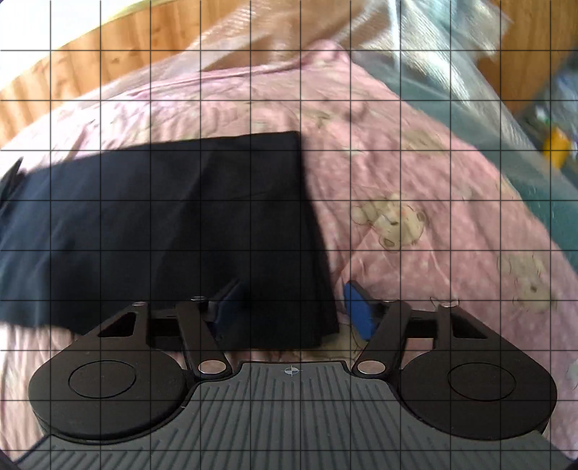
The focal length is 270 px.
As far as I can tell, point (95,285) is 15.0 centimetres from the camera.
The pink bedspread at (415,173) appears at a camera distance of 23.7 centimetres.
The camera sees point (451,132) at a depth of 29.2 centimetres.
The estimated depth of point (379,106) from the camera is 34.5 centimetres.
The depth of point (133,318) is 7.9 centimetres.
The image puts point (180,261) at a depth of 16.1 centimetres.
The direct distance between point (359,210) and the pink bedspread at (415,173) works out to 7.9 centimetres.
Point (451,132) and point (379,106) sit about 10.9 centimetres from each other.
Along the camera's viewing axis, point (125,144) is 31.8 centimetres out.
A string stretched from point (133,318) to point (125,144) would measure 33.8 centimetres.
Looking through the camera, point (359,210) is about 20.9 centimetres away.
